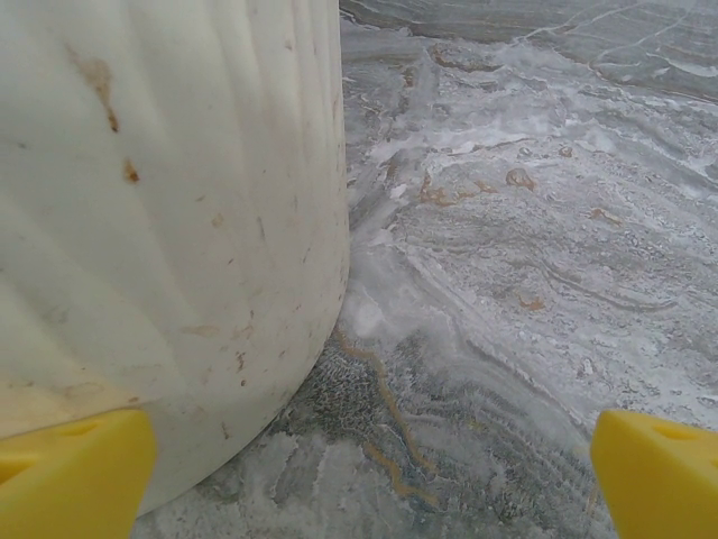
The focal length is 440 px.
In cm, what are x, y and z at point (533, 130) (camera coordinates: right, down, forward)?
(9.4, -7.7, 24.3)

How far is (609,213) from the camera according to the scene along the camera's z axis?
20.2 cm

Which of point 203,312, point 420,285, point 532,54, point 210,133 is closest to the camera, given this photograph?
point 210,133

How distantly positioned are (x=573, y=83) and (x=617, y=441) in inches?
9.78

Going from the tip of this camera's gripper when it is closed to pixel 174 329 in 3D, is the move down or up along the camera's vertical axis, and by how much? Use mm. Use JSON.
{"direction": "up", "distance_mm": 23}

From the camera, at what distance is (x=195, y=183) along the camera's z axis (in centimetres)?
7.7

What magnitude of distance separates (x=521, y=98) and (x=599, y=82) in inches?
2.02

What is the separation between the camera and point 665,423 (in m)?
0.082

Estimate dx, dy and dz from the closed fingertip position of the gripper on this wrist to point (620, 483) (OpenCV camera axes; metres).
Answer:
(0.048, 0.006, -0.010)

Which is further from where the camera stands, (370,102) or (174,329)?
(370,102)

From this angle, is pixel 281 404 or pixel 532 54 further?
pixel 532 54

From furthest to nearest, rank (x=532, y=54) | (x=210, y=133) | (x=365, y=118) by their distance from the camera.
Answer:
1. (x=532, y=54)
2. (x=365, y=118)
3. (x=210, y=133)

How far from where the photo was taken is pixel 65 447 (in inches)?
2.89

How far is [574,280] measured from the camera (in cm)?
18.1

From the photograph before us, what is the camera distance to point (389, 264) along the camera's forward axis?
193mm

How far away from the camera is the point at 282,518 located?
0.136m

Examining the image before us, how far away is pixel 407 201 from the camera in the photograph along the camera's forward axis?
21.6 centimetres

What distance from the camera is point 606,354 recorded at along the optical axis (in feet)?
0.526

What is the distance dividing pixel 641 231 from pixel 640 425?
0.142m

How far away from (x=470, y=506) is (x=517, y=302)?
7.9cm

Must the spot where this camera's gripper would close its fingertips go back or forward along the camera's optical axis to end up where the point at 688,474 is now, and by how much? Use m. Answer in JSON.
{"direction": "back", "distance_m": 0.027}

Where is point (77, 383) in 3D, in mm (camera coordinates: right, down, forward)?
(-53, 21, 80)

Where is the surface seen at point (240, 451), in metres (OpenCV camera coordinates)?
(-0.042, 0.062, 0.150)

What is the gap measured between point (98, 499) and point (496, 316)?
140 mm

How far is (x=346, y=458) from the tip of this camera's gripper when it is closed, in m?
0.060

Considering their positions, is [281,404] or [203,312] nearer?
[203,312]

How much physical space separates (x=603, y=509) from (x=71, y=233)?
0.154 meters
